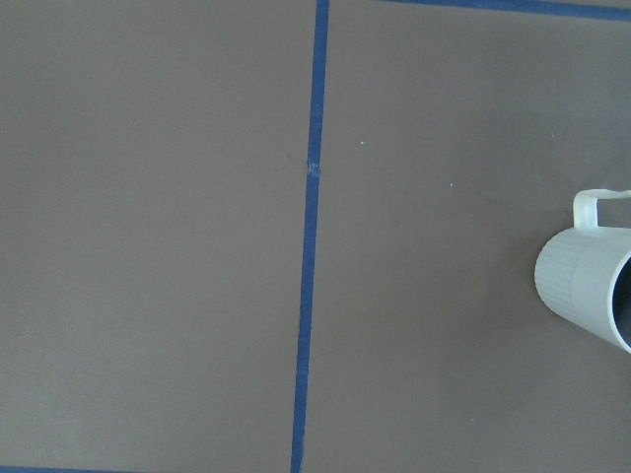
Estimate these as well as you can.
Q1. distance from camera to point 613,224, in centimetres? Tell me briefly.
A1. About 37.1 centimetres from the camera.

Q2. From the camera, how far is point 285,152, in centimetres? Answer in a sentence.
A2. The depth is 35.5 centimetres.

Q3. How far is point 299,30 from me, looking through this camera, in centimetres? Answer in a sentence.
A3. I'd estimate 34.7 centimetres.

